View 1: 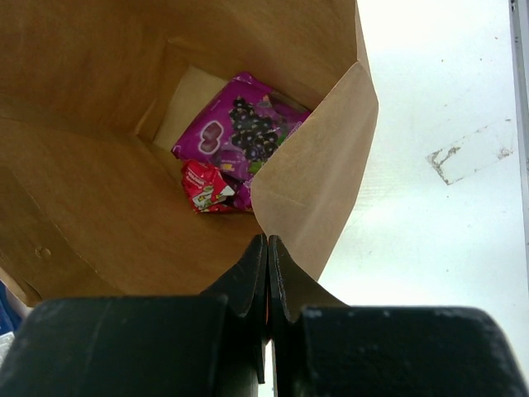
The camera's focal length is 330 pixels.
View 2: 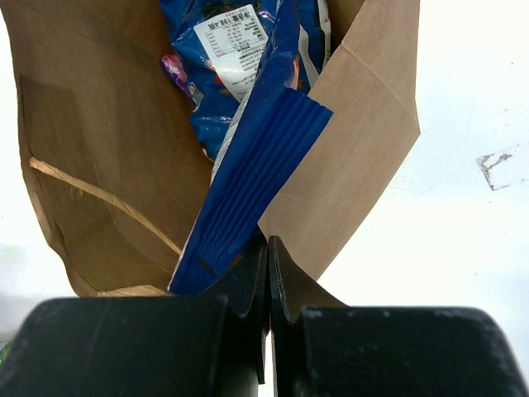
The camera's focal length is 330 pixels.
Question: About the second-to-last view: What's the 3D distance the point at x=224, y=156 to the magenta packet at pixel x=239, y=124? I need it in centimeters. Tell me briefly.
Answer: approx 3.9 centimetres

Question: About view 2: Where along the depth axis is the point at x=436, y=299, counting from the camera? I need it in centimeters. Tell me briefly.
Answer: 39.7 centimetres from the camera.

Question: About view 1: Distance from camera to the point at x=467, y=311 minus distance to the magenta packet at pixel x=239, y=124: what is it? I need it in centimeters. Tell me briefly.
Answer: Estimated -32.7 centimetres.

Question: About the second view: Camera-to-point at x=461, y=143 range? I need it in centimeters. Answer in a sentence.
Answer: I'd say 39.5 centimetres.

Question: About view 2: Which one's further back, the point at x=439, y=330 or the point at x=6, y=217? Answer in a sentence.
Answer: The point at x=6, y=217, it's more distant.

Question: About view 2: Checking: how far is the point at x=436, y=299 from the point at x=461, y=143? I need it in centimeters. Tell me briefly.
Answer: Somewhere around 19.4 centimetres.

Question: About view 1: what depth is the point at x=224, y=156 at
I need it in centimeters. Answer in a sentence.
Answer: Its depth is about 36.1 centimetres.

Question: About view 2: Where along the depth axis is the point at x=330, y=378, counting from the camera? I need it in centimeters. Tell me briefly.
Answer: Roughly 3.0 centimetres.

